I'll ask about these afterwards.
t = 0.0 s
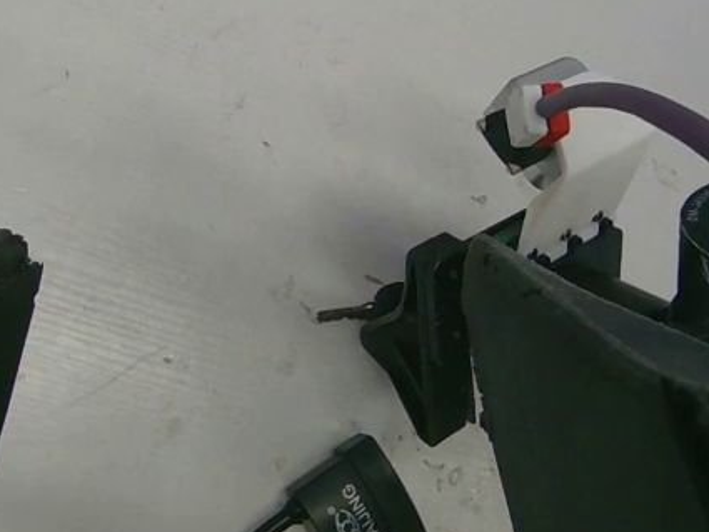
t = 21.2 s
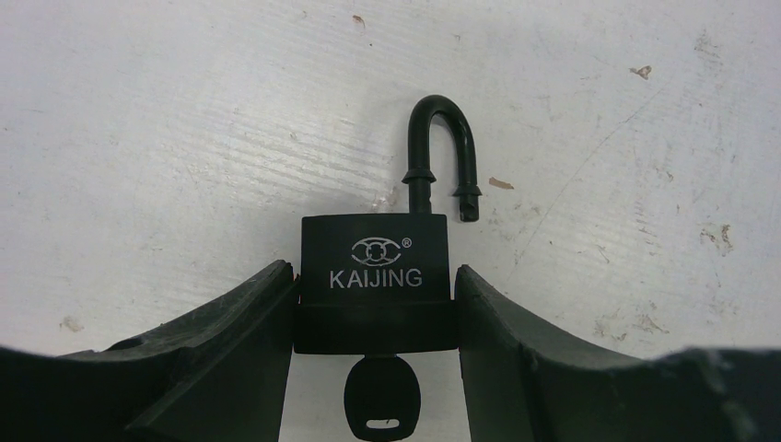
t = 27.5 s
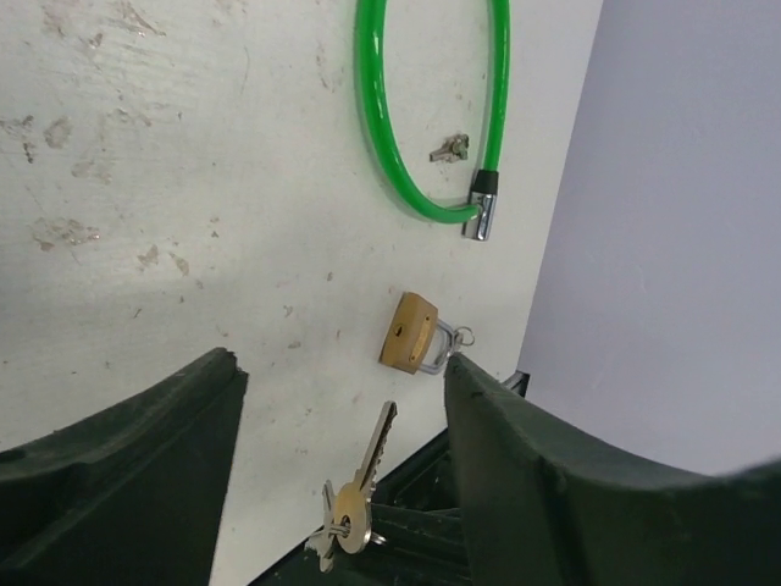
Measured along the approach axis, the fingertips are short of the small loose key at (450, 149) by 9.8 inches.
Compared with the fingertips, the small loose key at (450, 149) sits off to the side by 2.8 inches right.
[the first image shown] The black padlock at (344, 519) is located 9.6 inches from the end effector's fingertips.
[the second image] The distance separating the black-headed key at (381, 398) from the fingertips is 1.7 inches.
